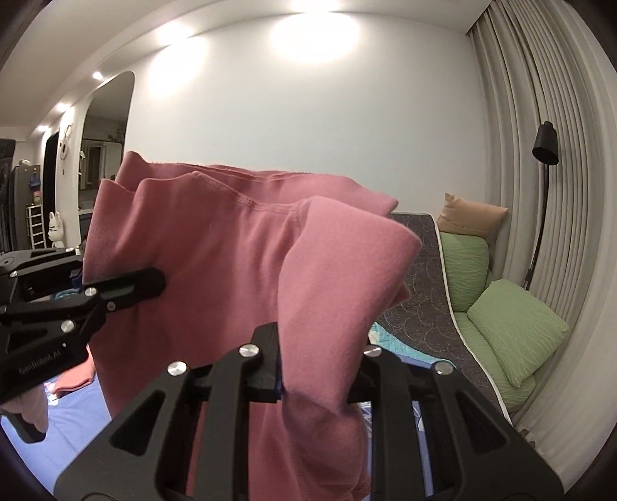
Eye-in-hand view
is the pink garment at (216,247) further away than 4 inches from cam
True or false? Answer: true
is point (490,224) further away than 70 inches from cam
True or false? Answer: false
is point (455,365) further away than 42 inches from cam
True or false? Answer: false
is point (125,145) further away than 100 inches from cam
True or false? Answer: false
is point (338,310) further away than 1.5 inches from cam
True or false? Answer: true
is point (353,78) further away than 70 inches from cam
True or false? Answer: false
